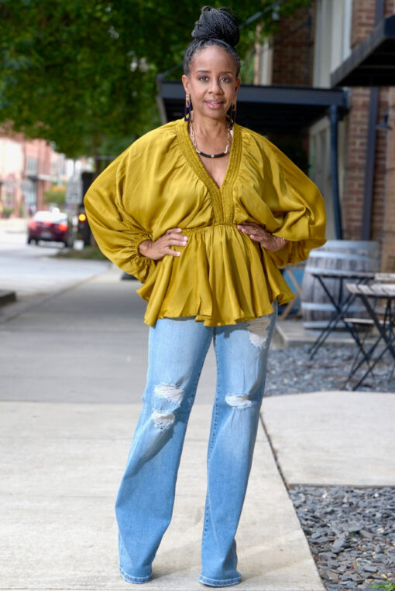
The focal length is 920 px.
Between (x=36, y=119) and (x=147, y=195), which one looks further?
(x=36, y=119)

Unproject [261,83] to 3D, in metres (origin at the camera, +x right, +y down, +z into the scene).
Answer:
(1.69, -5.63, 24.48)

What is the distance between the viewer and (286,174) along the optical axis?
351cm

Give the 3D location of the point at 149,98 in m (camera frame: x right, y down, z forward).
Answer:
(-1.17, -4.76, 22.34)

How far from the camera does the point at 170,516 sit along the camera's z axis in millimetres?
3396

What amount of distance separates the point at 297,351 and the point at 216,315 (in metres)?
6.97

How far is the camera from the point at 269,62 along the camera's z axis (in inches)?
840

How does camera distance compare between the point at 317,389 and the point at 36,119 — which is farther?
the point at 36,119

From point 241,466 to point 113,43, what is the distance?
44.5 feet

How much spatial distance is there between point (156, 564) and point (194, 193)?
1502mm

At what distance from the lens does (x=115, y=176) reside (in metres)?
3.36

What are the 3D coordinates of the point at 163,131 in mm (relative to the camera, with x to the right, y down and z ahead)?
(-122, -594, 3338)

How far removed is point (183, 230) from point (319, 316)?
7.46 m

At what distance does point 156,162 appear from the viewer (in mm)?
3250

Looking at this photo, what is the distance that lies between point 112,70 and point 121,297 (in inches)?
159

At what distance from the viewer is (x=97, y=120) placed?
1204 inches

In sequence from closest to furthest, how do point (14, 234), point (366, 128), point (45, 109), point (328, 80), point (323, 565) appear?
point (323, 565) < point (366, 128) < point (328, 80) < point (45, 109) < point (14, 234)

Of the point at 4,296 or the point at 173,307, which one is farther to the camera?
the point at 4,296

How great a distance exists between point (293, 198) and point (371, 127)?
9.35m

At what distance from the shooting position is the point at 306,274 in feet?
34.6

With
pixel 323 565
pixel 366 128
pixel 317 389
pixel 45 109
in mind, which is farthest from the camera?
pixel 45 109

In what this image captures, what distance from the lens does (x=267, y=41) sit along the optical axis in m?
20.0

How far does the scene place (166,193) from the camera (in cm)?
326
